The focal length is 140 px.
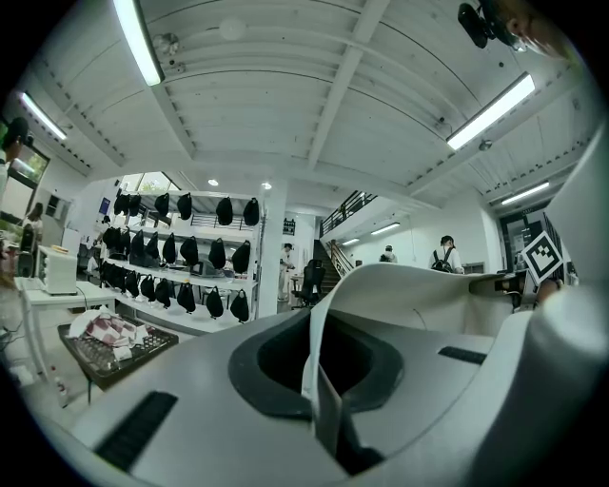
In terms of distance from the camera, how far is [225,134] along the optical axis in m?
1.533

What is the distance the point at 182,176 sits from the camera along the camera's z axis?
4323 millimetres

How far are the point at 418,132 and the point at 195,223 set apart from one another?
860.0 cm

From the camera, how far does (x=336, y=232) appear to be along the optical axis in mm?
5601

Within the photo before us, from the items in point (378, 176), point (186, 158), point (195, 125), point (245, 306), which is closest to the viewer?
point (245, 306)

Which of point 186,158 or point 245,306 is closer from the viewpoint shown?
point 245,306

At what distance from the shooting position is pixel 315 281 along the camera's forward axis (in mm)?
2726

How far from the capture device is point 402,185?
2.418m

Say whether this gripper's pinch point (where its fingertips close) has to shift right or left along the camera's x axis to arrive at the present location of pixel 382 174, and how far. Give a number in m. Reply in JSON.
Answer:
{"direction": "right", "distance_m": 1.303}

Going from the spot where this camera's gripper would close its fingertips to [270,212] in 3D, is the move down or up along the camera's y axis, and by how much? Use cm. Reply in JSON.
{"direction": "up", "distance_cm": 42.4}

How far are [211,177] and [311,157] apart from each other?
4824mm

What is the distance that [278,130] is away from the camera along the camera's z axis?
61.34 inches

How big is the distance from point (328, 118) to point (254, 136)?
1.029 m

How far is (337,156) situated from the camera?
1959 millimetres

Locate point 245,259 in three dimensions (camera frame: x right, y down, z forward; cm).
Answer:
(-51.9, 14.9, 113.8)

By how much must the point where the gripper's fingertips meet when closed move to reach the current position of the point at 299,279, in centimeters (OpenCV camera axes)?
(-17.3, 72.4, 277.4)

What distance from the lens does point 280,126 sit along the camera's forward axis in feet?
4.890

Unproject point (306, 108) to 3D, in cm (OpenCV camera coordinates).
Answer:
(-0.5, -147.1, 125.9)

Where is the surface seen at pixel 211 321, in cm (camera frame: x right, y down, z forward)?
(-92.0, 77.0, 113.1)

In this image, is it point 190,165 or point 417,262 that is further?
point 417,262

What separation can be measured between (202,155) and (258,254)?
1.805 m

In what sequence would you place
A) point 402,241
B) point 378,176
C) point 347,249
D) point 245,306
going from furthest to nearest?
point 347,249 > point 402,241 > point 378,176 > point 245,306

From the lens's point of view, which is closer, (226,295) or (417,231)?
(226,295)

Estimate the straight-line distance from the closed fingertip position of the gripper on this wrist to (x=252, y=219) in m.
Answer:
1.235

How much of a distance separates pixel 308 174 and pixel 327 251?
4324 mm

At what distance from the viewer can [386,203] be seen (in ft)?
9.956

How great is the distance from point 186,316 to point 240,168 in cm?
202.3
